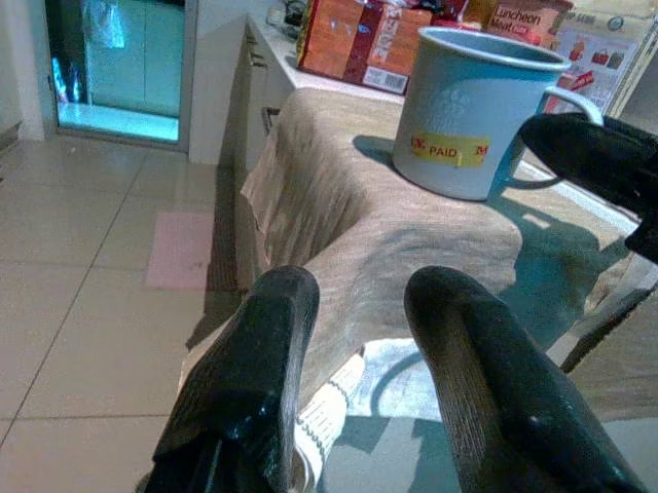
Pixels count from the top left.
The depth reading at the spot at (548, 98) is 22.7 centimeters.
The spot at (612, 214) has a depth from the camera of 31.1 centimeters.
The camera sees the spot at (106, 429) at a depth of 89.3 centimeters.
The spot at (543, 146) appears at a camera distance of 21.9 centimeters.
